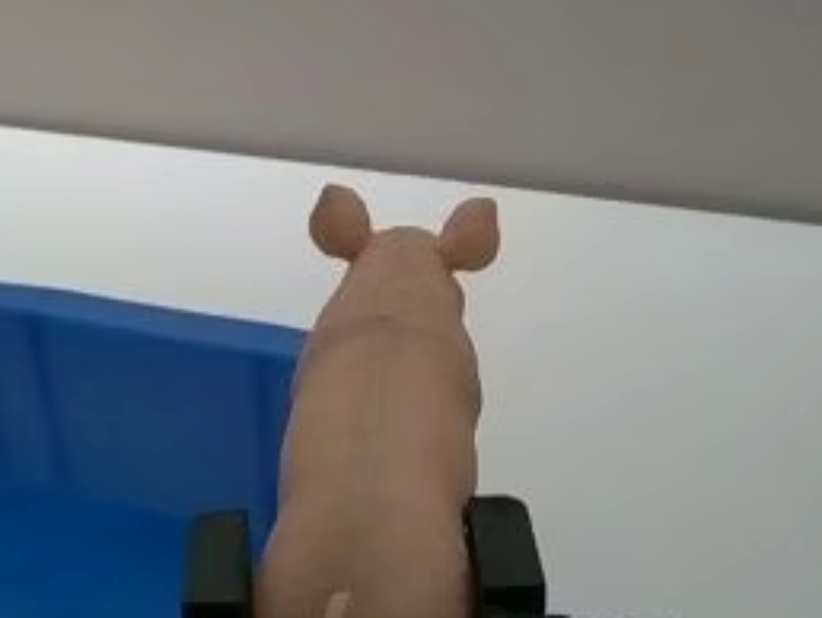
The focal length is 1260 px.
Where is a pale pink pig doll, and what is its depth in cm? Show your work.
Pixel: (377, 453)
Endpoints: (282, 487), (466, 499)
Size in pixels = sqrt((466 - 282)^2 + (499 - 487)^2) = 184 px
Physical size: about 2.3 cm
Distance = focal length * physical size / size in pixels = 1260 * 2.3 / 184 = 15.8 cm
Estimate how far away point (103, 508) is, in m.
0.392
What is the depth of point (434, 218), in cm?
54.5
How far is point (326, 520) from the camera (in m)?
0.154
